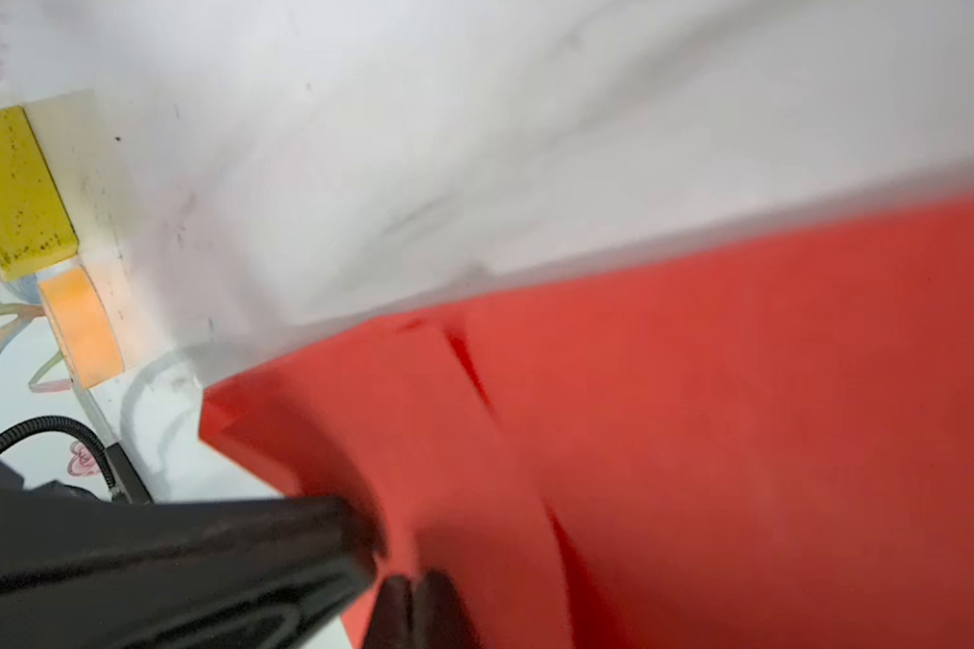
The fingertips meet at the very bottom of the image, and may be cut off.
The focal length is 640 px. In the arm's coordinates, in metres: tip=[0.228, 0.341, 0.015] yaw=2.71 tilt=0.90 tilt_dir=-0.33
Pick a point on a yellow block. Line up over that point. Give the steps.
Yellow block: pixel (12, 198)
Where the gripper would land: (432, 583)
Gap right in the image ~ -0.239 m
Gap up in the image ~ -0.030 m (as if seen from straight overhead; perspective puts the point's pixel above the landing spot)
Image right, in the arm's axes = (cos(yaw), sin(yaw)) = (cos(2.71), sin(2.71)) = (-0.908, 0.418)
Image up, in the arm's axes = (-sin(yaw), cos(yaw)) = (-0.418, -0.908)
Move = gap right * image right + gap up * image up = -0.239 * (-0.908, 0.418) + (-0.030) * (-0.418, -0.908) = (0.230, -0.073) m
Target = tip + move = (0.228, 0.341) + (0.230, -0.073) = (0.458, 0.268) m
Length of the move = sqrt(0.230**2 + (-0.073)**2) = 0.241 m
Lined up to begin with (within 0.02 m)? 0.241 >= 0.02, so no
